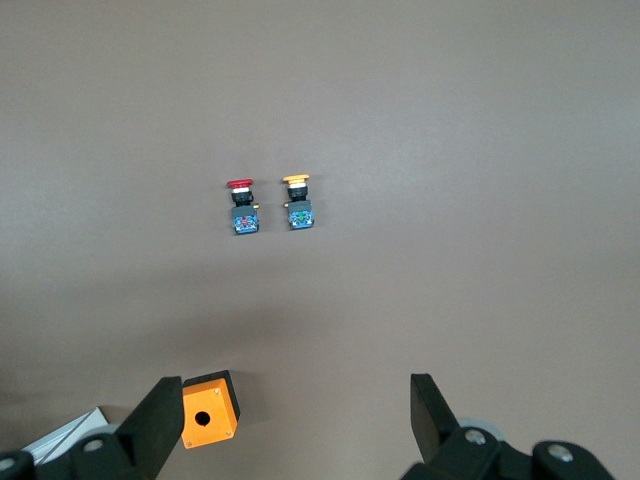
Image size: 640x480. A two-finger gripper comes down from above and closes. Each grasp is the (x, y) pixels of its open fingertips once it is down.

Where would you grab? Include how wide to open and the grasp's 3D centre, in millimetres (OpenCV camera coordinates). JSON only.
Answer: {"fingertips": [[281, 204], [317, 200]], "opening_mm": 54, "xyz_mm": [-35, -58, 580]}

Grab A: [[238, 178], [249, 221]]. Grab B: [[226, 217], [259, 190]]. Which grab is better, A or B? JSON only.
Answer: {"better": "B", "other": "finger_hits_object"}

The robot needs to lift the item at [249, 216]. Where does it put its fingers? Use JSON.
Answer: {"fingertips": [[227, 208], [265, 204]]}

